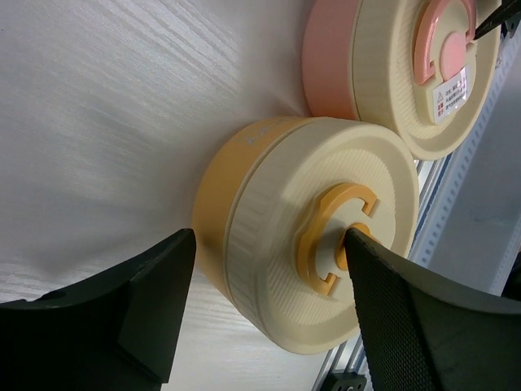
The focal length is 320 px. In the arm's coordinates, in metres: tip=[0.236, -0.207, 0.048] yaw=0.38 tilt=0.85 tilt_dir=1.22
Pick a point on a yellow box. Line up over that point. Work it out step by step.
Yellow box: pixel (285, 244)
Going straight down, the gripper lands at: (266, 236)
Offset right in the picture ≈ -0.006 m (measured in the arm's xy plane; from this camera angle, the point appears right of the landing spot)
Offset up in the picture ≈ 0.004 m
Picture right, in the arm's axes = (cos(yaw), sin(yaw)) = (cos(0.38), sin(0.38)) = (0.929, 0.371)
Picture up, in the arm's axes = (-sin(yaw), cos(yaw)) = (-0.371, 0.929)
Move = offset right × picture right + offset up × picture up = -0.006 × (0.929, 0.371) + 0.004 × (-0.371, 0.929) = (-0.007, 0.001) m
New position = tip + move = (0.236, -0.207) + (-0.007, 0.001) = (0.229, -0.206) m
Distance to move = √((-0.007)² + 0.001²) = 0.007 m
Lined up already (within 0.02 m)? 0.007 < 0.02, so yes
